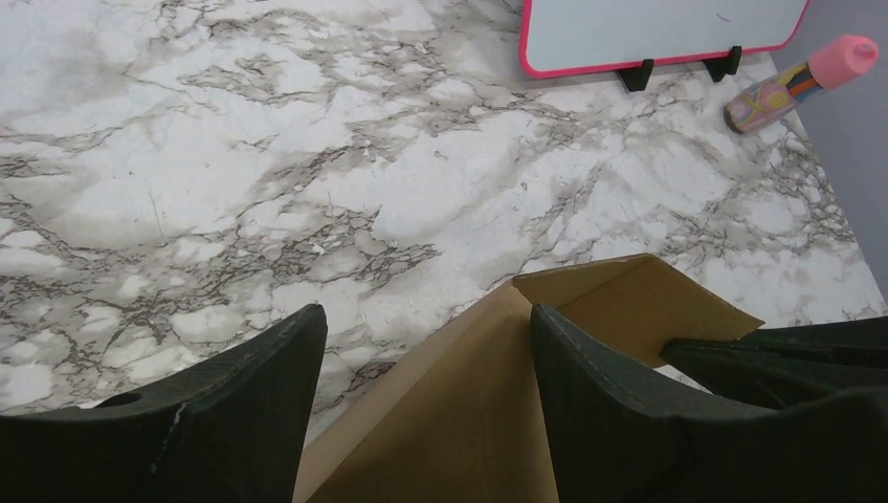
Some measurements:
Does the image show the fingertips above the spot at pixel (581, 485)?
Yes.

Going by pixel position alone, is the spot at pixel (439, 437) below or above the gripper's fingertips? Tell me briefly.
The spot at pixel (439, 437) appears below the gripper's fingertips in the photo.

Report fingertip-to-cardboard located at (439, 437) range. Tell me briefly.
The cardboard lies roughly 3.8 cm from the fingertips.

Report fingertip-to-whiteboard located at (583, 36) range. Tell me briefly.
The whiteboard lies roughly 36.5 cm from the fingertips.

